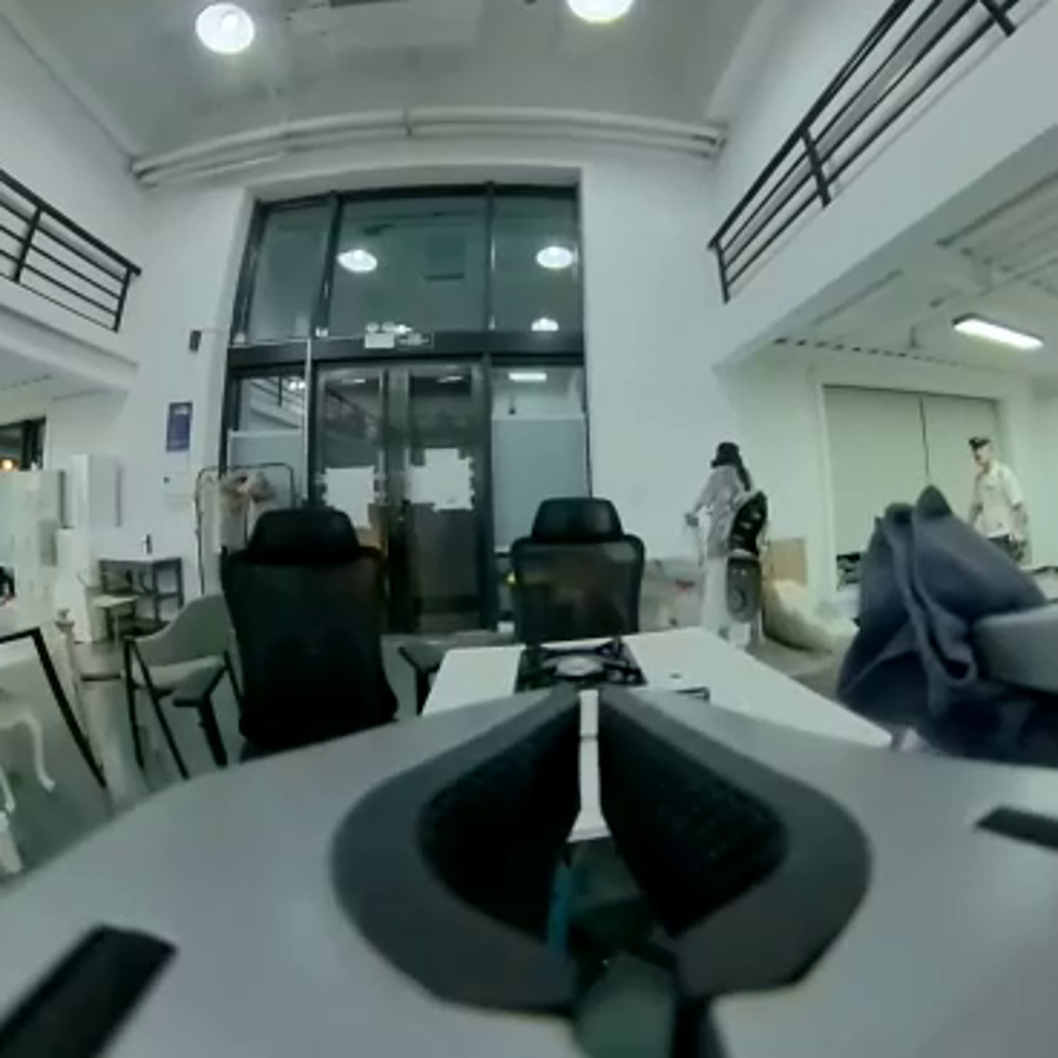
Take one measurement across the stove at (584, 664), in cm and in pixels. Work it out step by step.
Actual span: about 20.6 cm
Edge pixels: (517, 668), (632, 662)
Span in the image = sqrt((632 - 517)^2 + (668 - 662)^2) = 115 px
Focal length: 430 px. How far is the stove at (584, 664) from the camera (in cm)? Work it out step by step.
Distance = focal length * actual span / span in the image = 430 * 20.6 / 115 = 77.0 cm
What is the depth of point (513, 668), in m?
0.937
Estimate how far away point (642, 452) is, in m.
3.727
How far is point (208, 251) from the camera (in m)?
3.115
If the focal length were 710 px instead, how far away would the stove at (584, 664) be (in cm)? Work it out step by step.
Distance = focal length * actual span / span in the image = 710 * 20.6 / 115 = 127.2 cm
